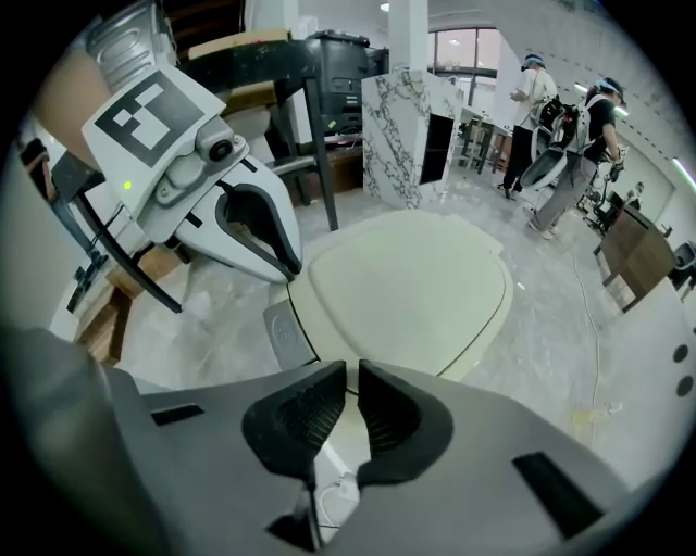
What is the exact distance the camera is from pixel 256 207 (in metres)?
0.137

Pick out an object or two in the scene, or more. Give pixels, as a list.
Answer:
- marble panel [402,130]

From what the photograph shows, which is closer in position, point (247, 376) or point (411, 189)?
point (247, 376)

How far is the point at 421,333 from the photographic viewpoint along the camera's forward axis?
12.1 cm

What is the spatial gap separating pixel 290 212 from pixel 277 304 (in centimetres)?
8.9

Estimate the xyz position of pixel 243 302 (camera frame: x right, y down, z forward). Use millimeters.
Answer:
(-488, 96, 653)

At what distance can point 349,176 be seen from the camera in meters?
1.229

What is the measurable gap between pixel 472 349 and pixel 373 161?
50.31 inches

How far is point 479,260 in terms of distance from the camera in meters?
0.155

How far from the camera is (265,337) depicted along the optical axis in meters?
0.554

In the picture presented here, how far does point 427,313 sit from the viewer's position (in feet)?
0.423

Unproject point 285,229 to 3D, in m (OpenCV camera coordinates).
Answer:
(-0.063, -0.048, 0.144)

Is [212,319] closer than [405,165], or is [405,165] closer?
[212,319]

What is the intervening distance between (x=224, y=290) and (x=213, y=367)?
38.0 centimetres

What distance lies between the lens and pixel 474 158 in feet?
5.951

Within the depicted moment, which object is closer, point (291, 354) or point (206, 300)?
point (291, 354)

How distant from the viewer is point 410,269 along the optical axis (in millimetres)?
151

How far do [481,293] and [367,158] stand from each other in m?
1.293
